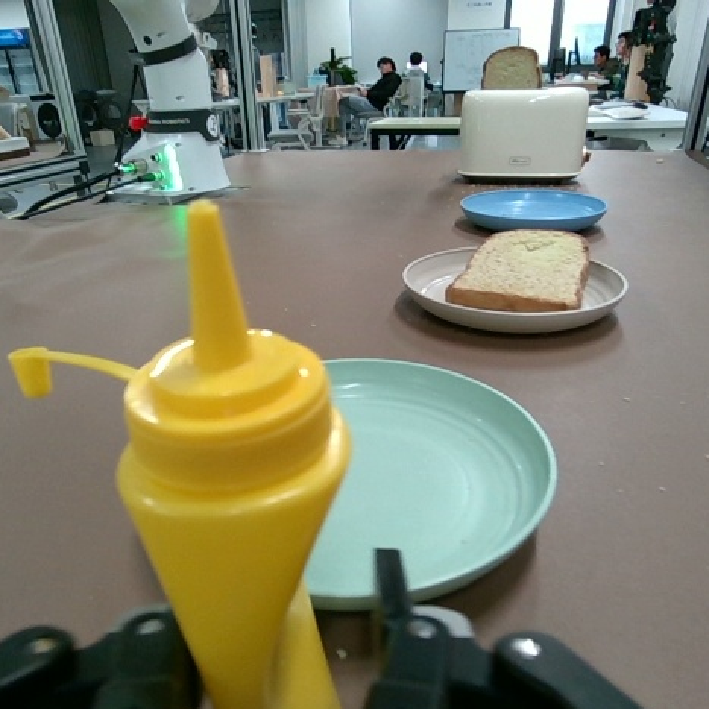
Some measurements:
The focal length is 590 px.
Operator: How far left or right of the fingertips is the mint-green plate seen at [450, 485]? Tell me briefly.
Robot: My estimate is 67 mm to the right.
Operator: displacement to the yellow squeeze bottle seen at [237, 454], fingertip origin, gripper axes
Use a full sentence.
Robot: That's 7 mm to the left, 54 mm up and 65 mm back.
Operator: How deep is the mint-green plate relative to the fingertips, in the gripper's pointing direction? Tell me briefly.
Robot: Approx. 137 mm.
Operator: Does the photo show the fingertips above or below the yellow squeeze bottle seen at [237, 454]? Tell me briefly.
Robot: The fingertips appear below the yellow squeeze bottle seen at [237, 454] in the photo.
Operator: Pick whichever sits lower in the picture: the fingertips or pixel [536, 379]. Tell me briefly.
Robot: The fingertips are lower in the picture.
